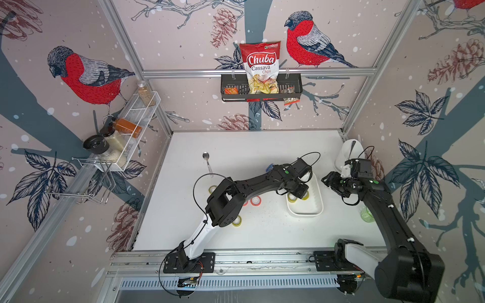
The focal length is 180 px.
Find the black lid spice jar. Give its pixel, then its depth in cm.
(96, 144), 58.9 cm
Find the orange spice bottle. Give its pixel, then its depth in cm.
(124, 126), 72.8 cm
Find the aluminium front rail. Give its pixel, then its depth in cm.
(291, 262), 75.6 cm
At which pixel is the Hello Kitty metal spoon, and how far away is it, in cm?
(205, 155), 109.2 cm
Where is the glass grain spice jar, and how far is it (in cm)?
(148, 98), 86.7 cm
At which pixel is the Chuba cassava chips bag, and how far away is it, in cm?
(261, 59), 81.8 cm
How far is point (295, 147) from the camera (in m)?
1.154
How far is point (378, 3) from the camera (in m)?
0.747
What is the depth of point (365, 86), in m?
1.011
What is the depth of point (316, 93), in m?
1.096
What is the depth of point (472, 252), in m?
0.571
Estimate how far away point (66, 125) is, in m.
0.588
